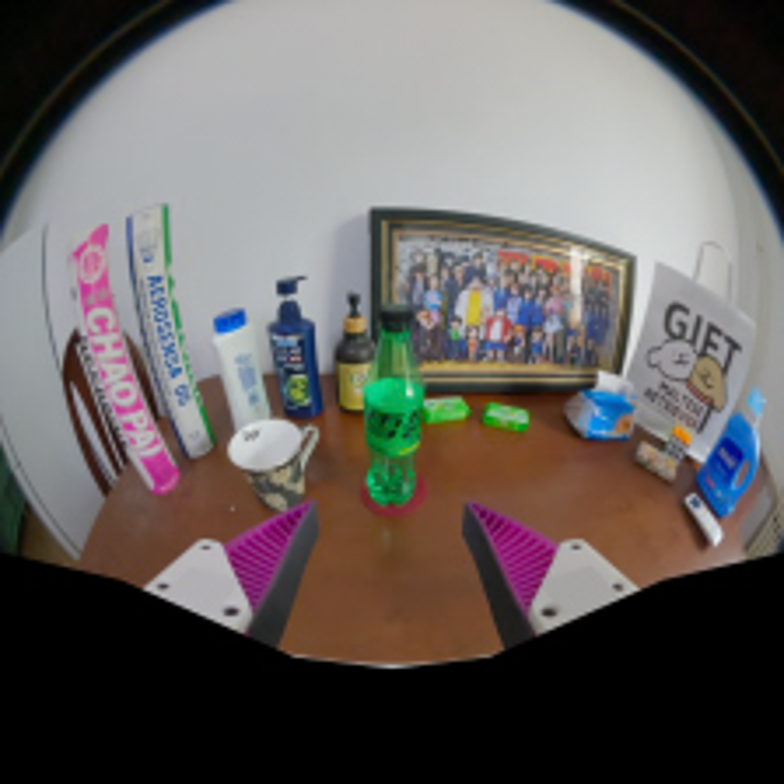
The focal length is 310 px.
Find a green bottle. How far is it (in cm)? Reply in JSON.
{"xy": [393, 386], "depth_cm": 28.1}
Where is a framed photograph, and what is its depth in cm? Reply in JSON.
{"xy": [498, 306], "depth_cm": 55.6}
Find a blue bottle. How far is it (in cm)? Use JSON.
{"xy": [292, 337], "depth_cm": 45.3}
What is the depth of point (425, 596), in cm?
27.1
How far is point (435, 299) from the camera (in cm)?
54.9
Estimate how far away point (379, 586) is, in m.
0.283
